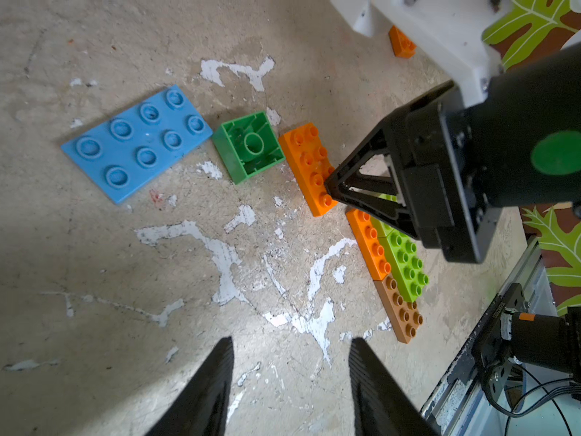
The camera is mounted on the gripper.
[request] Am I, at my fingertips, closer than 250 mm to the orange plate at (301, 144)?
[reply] yep
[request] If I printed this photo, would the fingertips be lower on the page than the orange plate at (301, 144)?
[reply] yep
